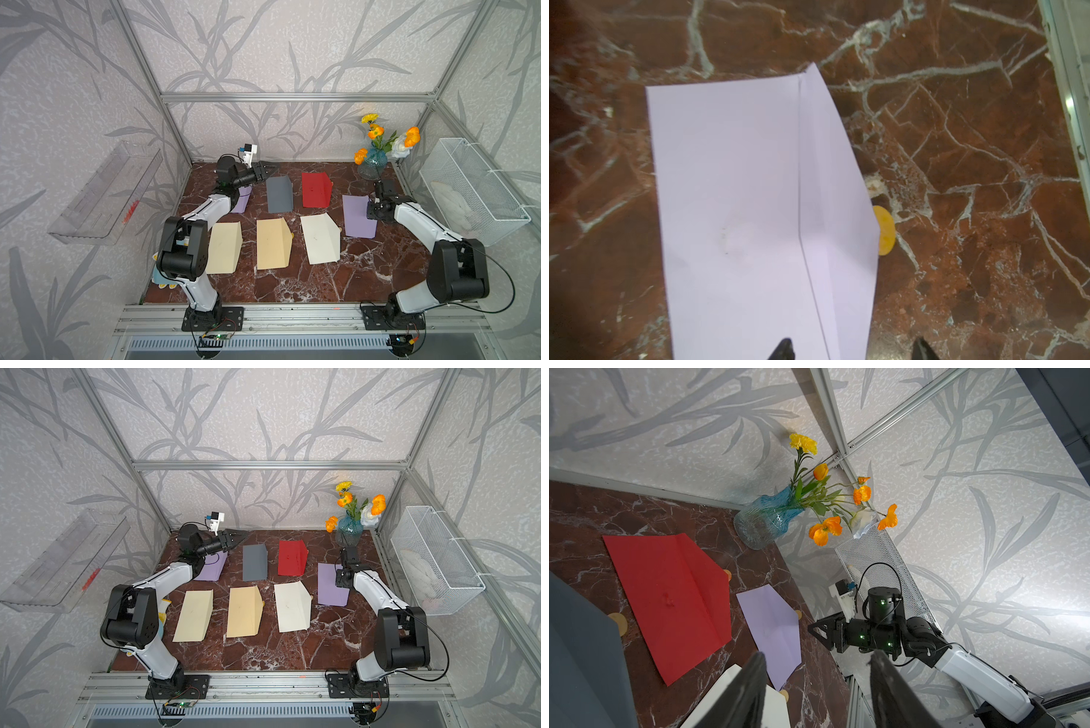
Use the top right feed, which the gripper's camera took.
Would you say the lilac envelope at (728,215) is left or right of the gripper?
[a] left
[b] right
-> [a] left
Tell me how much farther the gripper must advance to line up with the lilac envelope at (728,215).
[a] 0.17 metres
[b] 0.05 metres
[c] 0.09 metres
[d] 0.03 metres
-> [c] 0.09 metres
